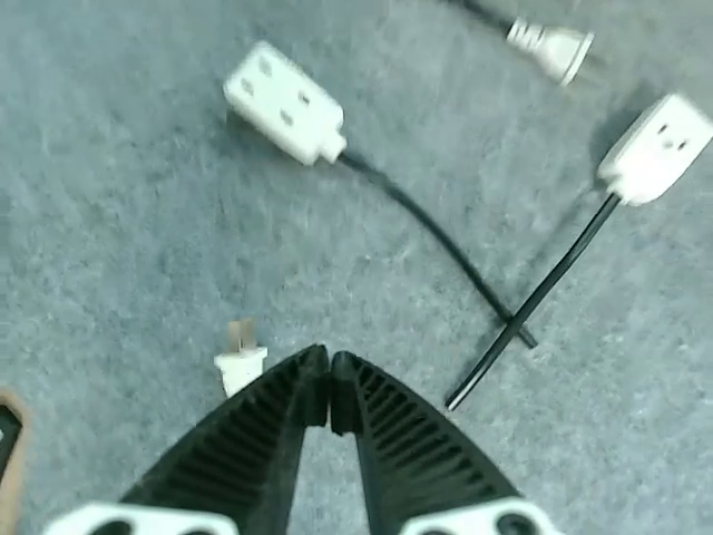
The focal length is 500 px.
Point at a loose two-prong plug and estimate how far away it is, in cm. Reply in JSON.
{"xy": [240, 362], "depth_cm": 21.4}
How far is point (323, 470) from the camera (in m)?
0.222
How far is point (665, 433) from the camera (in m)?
0.236
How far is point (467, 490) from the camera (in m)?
0.081
